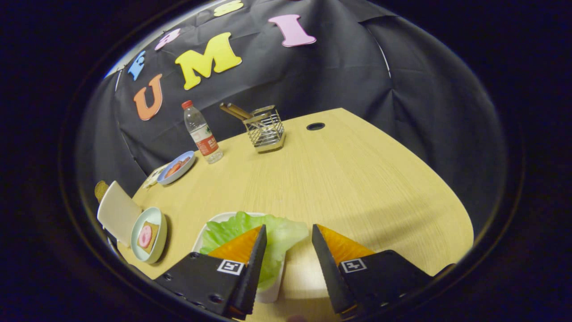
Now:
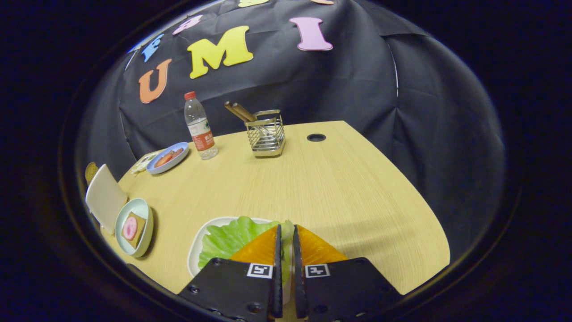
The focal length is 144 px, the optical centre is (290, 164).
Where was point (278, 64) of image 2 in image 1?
[266, 64]
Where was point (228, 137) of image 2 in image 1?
[231, 139]
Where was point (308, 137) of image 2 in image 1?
[307, 127]
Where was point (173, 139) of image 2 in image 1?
[179, 150]
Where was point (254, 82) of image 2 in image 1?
[247, 84]
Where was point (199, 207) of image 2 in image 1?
[209, 206]
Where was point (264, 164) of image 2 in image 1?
[267, 158]
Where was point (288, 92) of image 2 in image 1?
[282, 89]
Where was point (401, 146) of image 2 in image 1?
[404, 127]
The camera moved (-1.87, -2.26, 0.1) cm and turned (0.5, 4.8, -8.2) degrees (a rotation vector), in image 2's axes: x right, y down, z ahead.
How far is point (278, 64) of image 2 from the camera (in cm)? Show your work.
Same point in image 1: (266, 64)
Lens distortion: too large to triangulate
Depth ≈ 50.2 cm
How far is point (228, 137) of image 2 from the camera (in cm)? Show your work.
Same point in image 1: (231, 139)
Lens distortion: too large to triangulate
Depth ≈ 53.1 cm
